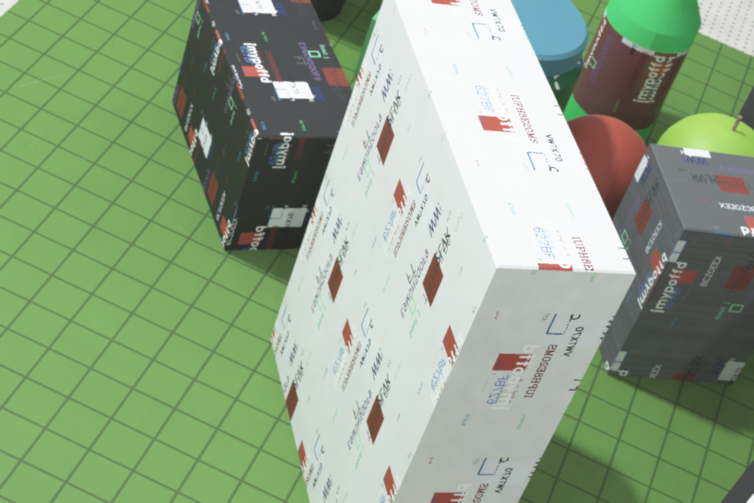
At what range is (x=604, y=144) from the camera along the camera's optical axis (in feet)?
3.105

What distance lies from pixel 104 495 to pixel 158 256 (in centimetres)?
16.2

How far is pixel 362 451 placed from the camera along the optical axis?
2.355ft

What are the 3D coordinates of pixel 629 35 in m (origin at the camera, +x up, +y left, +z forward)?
(0.129, -0.151, 1.010)

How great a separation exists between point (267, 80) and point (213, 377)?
16.1 cm

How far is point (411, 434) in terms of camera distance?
66.6 centimetres

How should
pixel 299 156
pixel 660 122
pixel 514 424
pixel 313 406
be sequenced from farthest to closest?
1. pixel 660 122
2. pixel 299 156
3. pixel 313 406
4. pixel 514 424

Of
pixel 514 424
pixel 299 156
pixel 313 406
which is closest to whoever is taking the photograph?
pixel 514 424

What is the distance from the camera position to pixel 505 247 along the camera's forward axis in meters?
0.605

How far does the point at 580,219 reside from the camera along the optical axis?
2.063 feet

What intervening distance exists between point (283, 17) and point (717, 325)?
0.286 meters

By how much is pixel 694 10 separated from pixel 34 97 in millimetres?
391

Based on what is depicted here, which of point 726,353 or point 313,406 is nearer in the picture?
point 313,406

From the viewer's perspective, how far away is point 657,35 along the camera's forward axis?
1004 mm

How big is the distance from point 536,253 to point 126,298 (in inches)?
11.87

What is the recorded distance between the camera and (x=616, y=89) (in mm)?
1033

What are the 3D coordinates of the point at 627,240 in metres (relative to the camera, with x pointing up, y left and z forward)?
(0.006, -0.133, 0.895)

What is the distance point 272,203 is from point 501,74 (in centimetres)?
22.3

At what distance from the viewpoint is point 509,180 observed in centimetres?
63.5

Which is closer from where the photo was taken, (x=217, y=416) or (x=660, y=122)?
(x=217, y=416)

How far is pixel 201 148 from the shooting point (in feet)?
3.027

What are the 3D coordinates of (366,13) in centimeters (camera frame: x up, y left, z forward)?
(15.4, 0.7, 109.4)

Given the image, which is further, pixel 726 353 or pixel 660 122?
pixel 660 122
